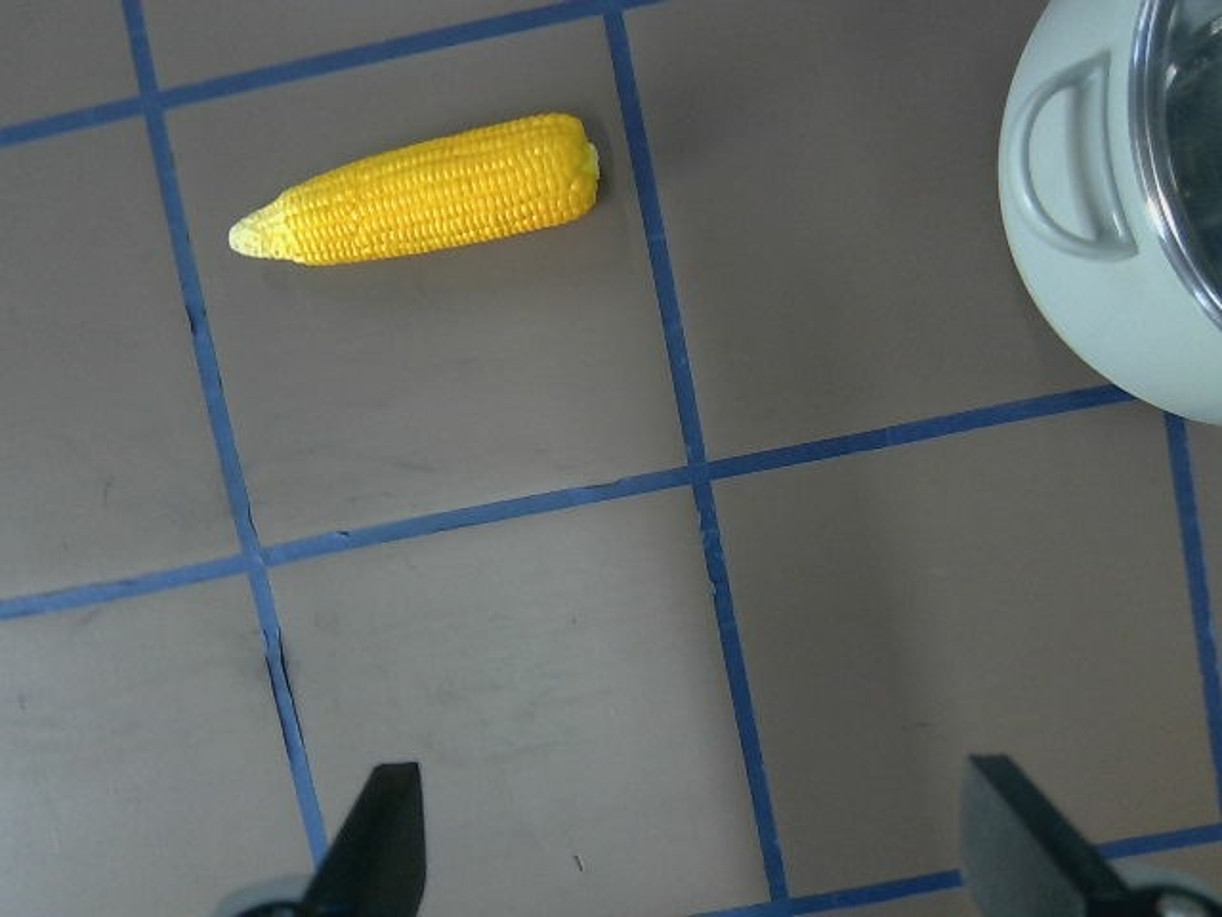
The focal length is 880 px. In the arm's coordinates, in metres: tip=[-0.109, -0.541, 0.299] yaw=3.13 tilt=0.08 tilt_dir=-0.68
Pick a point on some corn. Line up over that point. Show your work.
Corn: pixel (516, 176)
Going straight down, the gripper lands at: (675, 537)
Gap right in the image ≈ -0.073 m
Gap up in the image ≈ 0.175 m
Image right, in the arm's axes = (cos(yaw), sin(yaw)) = (cos(3.13), sin(3.13)) = (-1.000, 0.012)
Image up, in the arm's axes = (-sin(yaw), cos(yaw)) = (-0.012, -1.000)
Move = gap right × image right + gap up × image up = -0.073 × (-1.000, 0.012) + 0.175 × (-0.012, -1.000) = (0.071, -0.176) m
Goal = tip + move = (-0.109, -0.541) + (0.071, -0.176) = (-0.038, -0.717) m
Distance to move = √(0.071² + (-0.176)²) = 0.190 m
Lined up before the move (within 0.02 m)? 0.190 ≥ 0.02, so no
